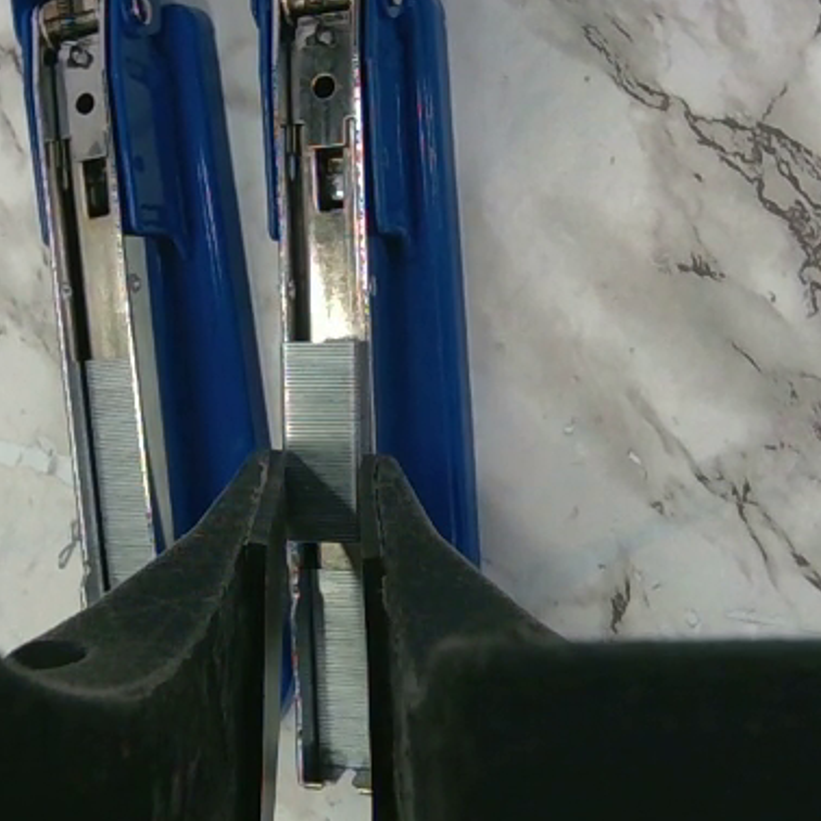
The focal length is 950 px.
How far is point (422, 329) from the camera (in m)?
0.168
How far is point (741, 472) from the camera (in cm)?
16.9
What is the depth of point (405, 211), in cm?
16.3
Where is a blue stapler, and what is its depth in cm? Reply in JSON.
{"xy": [120, 66], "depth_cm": 16.8}
